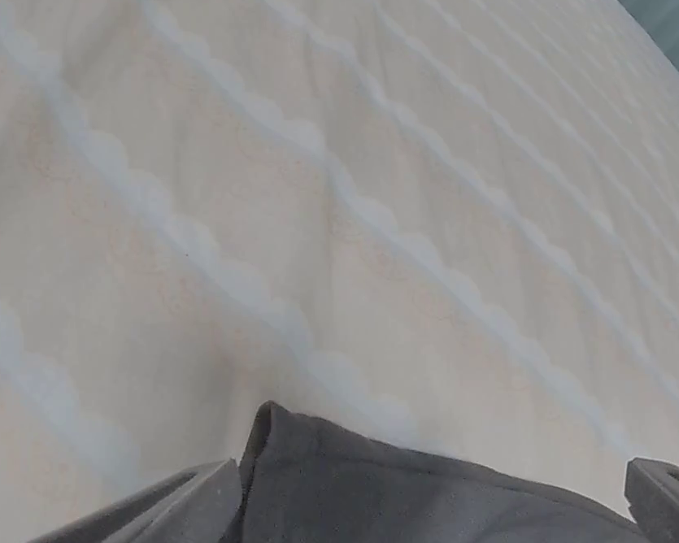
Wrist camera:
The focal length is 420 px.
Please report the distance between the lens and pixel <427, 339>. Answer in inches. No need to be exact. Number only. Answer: 8
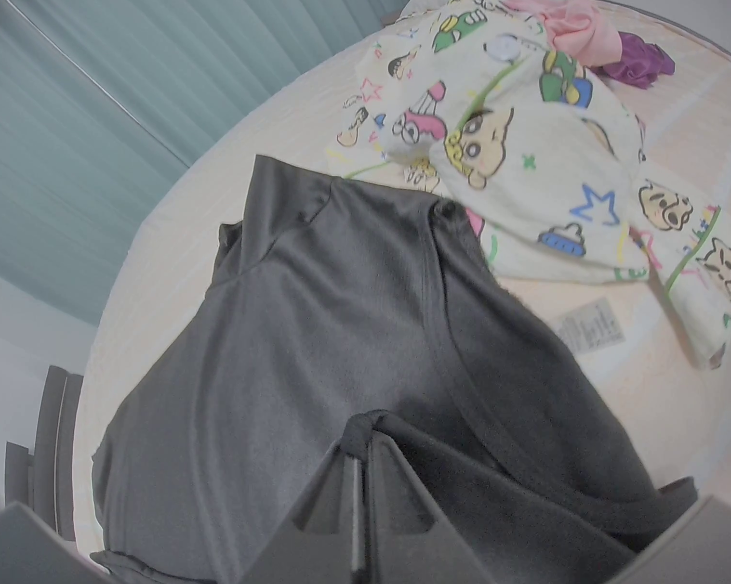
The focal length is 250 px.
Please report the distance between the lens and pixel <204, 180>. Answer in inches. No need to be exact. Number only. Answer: 23
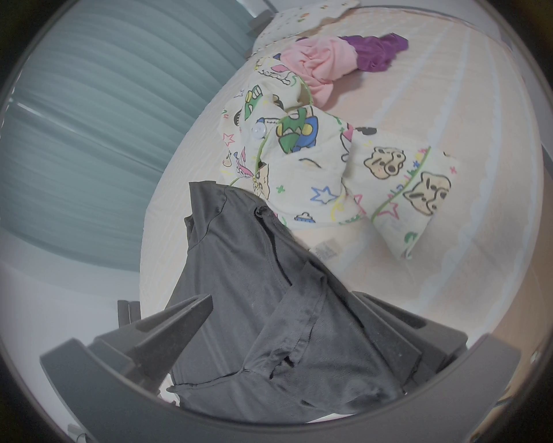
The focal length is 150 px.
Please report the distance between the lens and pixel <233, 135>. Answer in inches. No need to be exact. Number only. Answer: 9
